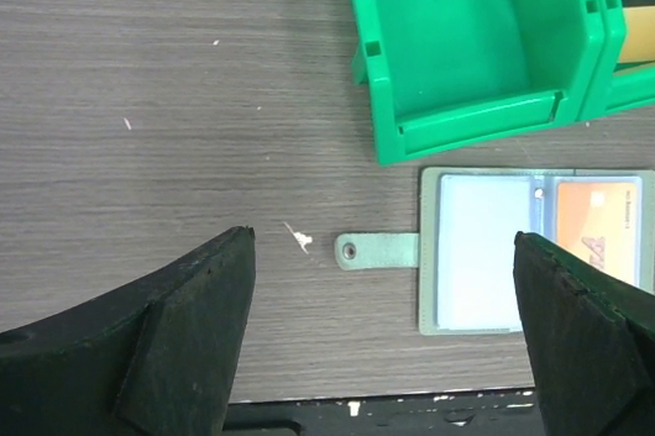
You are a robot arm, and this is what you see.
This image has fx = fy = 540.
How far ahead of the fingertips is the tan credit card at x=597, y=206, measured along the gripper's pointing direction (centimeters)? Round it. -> Estimated 13 centimeters.
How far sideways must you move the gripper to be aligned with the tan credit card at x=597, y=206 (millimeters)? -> From here, 136 millimeters right.
